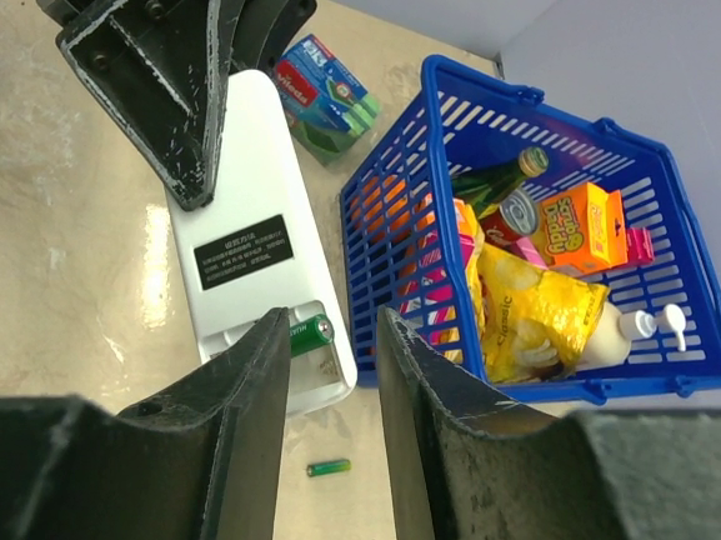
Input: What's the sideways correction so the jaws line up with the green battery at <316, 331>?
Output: Left: 0.5 centimetres.
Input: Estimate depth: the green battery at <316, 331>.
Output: Approx. 15.9 centimetres.
